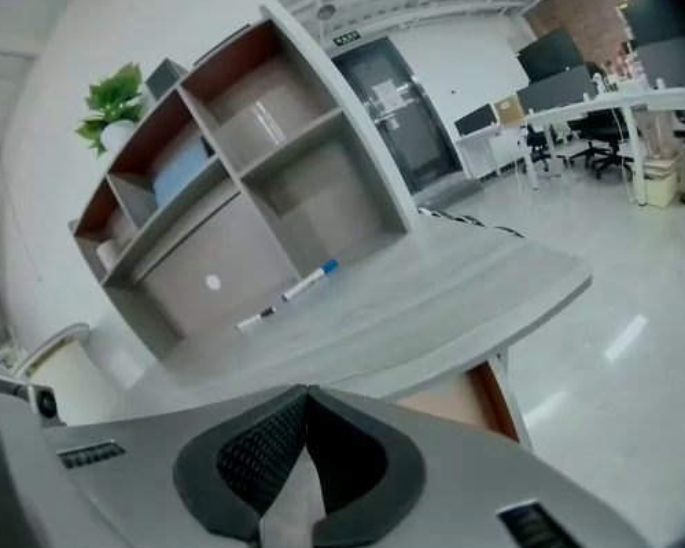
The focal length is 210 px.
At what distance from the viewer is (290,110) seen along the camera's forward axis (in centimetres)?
42.4

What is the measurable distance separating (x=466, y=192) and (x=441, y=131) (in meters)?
0.982

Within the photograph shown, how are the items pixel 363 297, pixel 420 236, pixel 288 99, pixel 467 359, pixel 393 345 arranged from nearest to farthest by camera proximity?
pixel 467 359 → pixel 393 345 → pixel 363 297 → pixel 420 236 → pixel 288 99

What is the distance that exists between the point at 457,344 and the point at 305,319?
217mm

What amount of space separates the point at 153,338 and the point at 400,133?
3434mm

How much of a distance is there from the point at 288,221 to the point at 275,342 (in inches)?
13.51

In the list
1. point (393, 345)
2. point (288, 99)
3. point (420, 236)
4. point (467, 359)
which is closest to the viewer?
point (467, 359)

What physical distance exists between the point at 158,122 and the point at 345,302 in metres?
0.609

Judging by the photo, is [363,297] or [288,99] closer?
[363,297]

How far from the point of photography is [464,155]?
8.774ft

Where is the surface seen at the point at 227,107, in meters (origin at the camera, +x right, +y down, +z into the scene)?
(-0.280, -0.438, 0.401)

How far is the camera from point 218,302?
1.966ft

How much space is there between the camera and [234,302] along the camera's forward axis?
0.602 m

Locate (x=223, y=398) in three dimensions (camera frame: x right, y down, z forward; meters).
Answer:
(-0.149, 0.163, 0.213)

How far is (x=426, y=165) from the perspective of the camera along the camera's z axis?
2833 mm

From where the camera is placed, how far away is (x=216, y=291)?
0.586 meters

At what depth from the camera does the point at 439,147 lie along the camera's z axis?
2.732 meters

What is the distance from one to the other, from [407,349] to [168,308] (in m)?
0.817

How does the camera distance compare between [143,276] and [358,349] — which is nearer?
[358,349]

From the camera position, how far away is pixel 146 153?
37.1cm

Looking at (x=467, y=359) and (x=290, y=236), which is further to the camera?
(x=290, y=236)

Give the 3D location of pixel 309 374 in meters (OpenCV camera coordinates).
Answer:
(-0.032, 0.103, 0.197)

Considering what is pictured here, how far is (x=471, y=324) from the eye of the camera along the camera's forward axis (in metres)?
0.158
